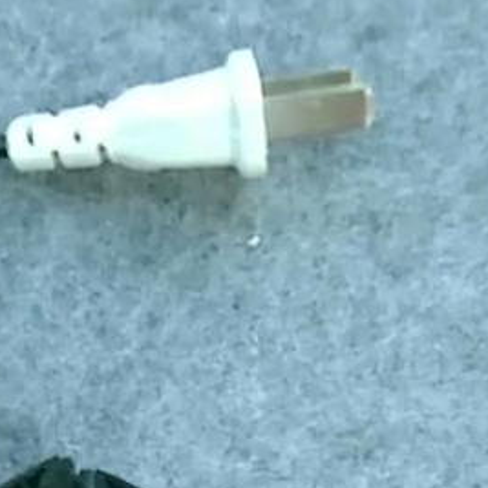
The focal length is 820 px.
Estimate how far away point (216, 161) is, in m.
0.124
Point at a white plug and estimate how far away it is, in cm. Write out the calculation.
Location: (209, 117)
Edges: (68, 167), (358, 80)
Apparent size = sqrt((358 - 68)^2 + (167 - 80)^2) = 303 px
Actual size ≈ 4.7 cm
Distance = focal length * actual size / apparent size = 820 * 4.7 / 303 = 12.7 cm
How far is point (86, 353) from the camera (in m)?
0.146
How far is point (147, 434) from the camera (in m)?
0.148
